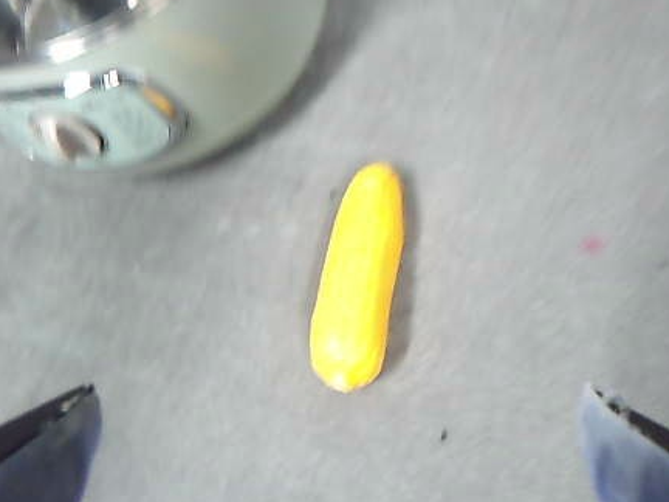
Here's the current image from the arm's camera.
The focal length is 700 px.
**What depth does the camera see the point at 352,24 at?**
Its depth is about 0.482 metres.

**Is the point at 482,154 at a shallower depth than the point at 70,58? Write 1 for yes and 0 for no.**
0

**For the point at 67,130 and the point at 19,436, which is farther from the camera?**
It would be the point at 67,130.

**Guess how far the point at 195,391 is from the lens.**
That's 0.415 metres.

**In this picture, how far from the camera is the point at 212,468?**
About 0.394 metres from the camera.

